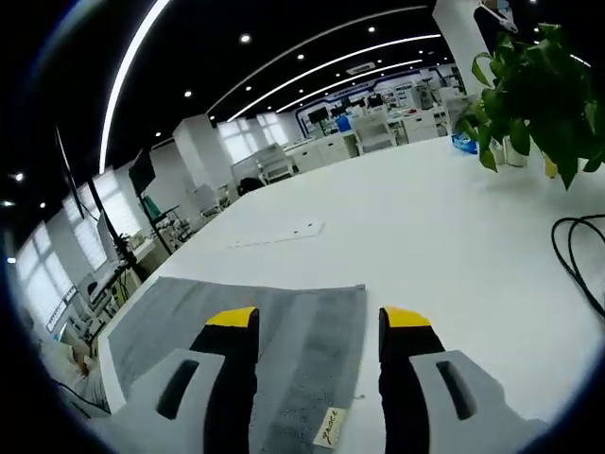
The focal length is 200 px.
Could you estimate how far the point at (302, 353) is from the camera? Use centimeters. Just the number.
18
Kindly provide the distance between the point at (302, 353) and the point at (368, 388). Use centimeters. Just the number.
8
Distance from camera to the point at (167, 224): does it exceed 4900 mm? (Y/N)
N.
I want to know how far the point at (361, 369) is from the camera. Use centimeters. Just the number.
14
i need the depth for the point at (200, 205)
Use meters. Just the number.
3.36
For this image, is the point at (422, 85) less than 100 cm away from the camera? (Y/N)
N.
